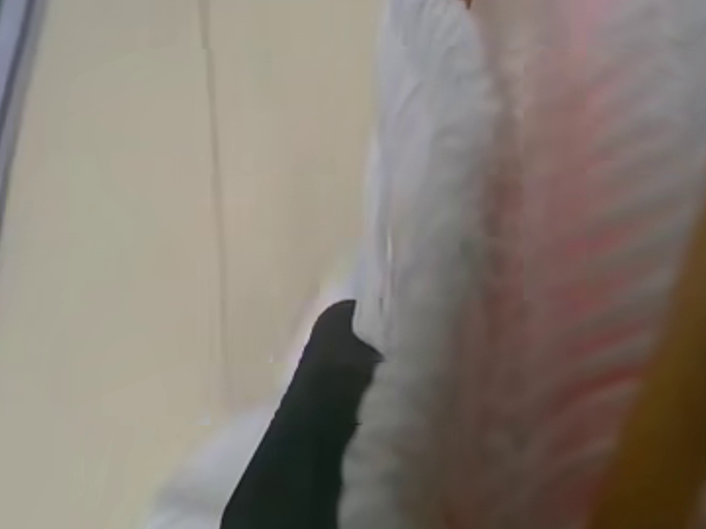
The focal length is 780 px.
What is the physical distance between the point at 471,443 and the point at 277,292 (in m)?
0.18

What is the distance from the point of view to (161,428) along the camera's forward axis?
11.37 inches

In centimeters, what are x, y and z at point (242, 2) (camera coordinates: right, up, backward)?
(-4.2, 9.9, -29.5)

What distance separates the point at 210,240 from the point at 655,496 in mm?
225

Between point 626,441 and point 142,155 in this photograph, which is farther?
point 142,155

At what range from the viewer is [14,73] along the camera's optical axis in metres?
0.39

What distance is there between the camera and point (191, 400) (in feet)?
0.92

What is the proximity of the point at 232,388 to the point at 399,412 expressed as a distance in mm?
198

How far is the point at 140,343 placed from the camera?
30.4 cm

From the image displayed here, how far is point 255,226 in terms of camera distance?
27.4 cm

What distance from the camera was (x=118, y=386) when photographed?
0.31 meters

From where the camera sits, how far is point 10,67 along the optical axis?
15.22 inches

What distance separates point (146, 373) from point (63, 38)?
0.19 m

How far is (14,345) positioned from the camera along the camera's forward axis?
0.36 metres

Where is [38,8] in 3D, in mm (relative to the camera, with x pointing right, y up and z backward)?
(-161, 132, -395)

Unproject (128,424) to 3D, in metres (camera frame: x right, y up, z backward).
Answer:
(-0.087, -0.062, -0.301)

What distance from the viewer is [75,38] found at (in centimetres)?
37.5

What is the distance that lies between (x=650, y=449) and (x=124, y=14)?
1.078 feet

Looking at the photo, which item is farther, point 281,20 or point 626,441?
point 281,20
